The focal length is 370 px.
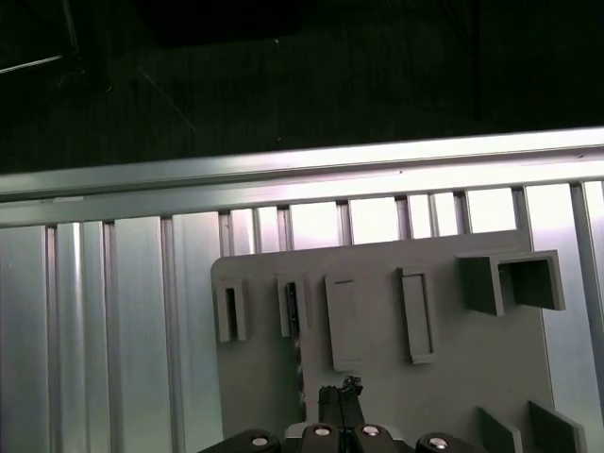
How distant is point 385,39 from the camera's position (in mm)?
1083

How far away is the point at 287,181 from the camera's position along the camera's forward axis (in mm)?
252

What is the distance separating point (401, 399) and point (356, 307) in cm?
6.6

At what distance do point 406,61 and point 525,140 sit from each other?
938 mm

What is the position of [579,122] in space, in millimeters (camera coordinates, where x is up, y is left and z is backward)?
(312, -803, -1066)

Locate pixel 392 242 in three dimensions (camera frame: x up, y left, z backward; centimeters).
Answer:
(-0.8, -5.8, -24.2)

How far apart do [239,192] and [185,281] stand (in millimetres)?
69

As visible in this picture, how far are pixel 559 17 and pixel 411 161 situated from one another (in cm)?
122.9

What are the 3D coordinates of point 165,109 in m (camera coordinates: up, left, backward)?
(0.349, 0.392, -1.069)

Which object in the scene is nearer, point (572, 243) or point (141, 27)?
point (572, 243)

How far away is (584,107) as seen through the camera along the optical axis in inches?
42.10

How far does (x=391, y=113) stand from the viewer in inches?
41.81

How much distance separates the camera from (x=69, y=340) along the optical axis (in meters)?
0.240

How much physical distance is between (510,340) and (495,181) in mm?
105

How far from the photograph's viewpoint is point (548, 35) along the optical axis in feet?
3.561

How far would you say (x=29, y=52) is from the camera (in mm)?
1104

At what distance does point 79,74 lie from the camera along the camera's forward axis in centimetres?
108.4

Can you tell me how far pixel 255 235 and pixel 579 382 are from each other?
0.233 metres

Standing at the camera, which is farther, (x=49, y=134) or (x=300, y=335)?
(x=49, y=134)

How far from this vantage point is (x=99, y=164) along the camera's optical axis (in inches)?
42.06

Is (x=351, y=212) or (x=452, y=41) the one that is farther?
(x=452, y=41)
